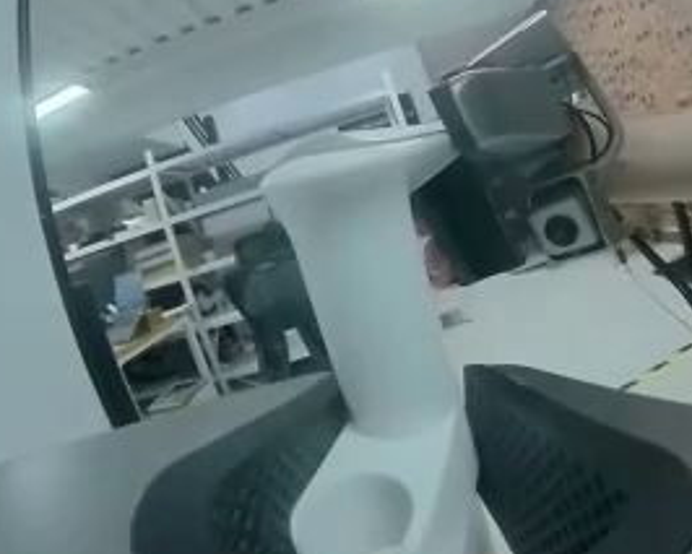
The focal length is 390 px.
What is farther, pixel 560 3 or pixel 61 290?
pixel 560 3

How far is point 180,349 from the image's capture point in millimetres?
3408

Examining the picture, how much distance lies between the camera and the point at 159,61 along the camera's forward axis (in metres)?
2.91

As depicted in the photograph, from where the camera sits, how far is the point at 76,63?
8.924 feet

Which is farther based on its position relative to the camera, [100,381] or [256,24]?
[256,24]

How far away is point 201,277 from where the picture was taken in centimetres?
347.4

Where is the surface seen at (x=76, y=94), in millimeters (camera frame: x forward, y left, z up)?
(2419, 2009, 1176)

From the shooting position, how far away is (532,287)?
3.07 m

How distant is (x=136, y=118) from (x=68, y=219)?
113.8 centimetres

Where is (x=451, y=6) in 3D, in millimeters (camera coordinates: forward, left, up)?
(2954, -939, 2480)

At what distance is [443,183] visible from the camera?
199 mm

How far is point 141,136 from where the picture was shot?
372.0 cm

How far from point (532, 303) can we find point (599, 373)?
115.5 centimetres

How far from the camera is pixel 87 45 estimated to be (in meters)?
2.51

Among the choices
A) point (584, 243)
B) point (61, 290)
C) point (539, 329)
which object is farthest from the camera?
point (539, 329)

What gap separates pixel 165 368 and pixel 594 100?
3.88 metres

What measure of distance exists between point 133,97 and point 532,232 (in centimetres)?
410.7

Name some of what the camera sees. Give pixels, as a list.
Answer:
- handle [370,295]
